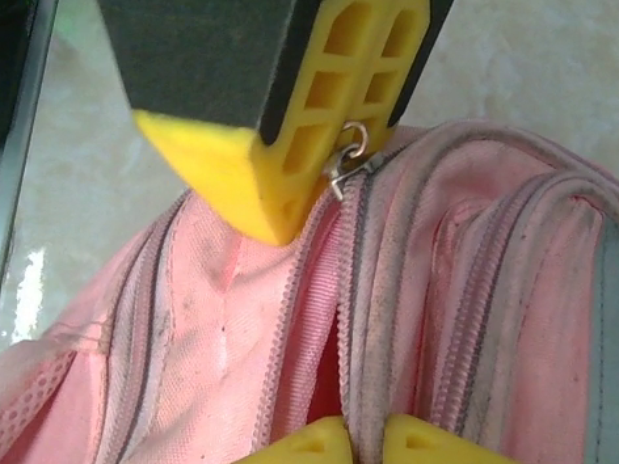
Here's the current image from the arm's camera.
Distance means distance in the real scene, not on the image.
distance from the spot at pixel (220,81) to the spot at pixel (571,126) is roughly 38 cm
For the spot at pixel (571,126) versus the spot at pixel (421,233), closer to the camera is the spot at pixel (421,233).
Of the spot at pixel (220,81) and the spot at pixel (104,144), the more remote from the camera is the spot at pixel (104,144).
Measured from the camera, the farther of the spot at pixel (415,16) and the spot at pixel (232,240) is the spot at pixel (232,240).
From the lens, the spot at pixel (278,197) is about 11 cm away.
